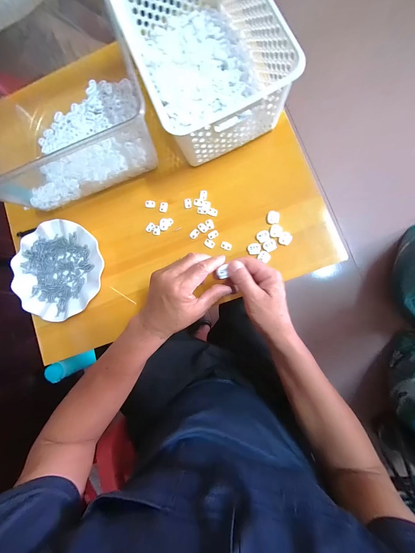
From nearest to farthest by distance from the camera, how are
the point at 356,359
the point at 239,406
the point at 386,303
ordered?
the point at 239,406
the point at 386,303
the point at 356,359

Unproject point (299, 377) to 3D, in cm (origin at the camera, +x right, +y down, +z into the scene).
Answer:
(12.7, 14.0, 29.9)

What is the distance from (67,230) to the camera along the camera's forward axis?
420 mm

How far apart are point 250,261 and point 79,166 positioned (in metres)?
0.387

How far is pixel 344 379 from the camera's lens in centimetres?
93.3

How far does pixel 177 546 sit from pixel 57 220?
48.3 centimetres

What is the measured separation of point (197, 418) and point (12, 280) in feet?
1.397

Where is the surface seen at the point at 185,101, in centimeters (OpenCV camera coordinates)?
(-3.9, -31.3, 38.7)

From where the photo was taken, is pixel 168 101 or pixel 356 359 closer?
pixel 168 101

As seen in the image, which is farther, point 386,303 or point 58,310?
point 386,303

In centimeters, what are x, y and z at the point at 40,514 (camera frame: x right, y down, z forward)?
(-16.6, 23.8, 21.6)

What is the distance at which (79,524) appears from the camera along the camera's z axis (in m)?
0.205

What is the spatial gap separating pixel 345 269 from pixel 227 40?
92.8 cm

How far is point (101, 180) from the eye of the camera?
39.4 centimetres

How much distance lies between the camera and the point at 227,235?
1.302ft

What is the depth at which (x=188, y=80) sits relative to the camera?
38.9 centimetres

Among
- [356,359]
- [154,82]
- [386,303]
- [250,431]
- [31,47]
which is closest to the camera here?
[250,431]

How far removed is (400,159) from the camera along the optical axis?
134.7 centimetres

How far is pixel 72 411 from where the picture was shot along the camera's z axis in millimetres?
294

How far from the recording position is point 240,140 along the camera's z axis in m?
0.378

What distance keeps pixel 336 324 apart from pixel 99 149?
43.49 inches

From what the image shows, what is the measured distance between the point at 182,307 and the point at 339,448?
276 mm

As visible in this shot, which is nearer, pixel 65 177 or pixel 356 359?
pixel 65 177
